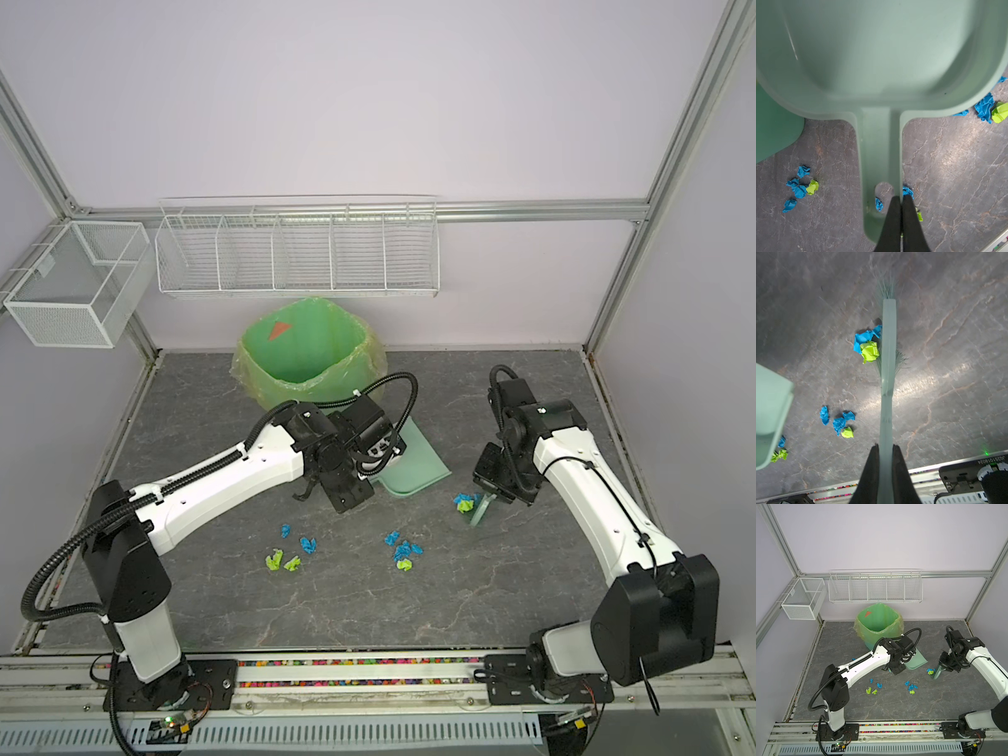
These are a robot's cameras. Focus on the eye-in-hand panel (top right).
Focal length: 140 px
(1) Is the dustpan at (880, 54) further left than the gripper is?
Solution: yes
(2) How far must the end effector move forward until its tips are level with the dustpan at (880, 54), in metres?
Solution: 0.051 meters.
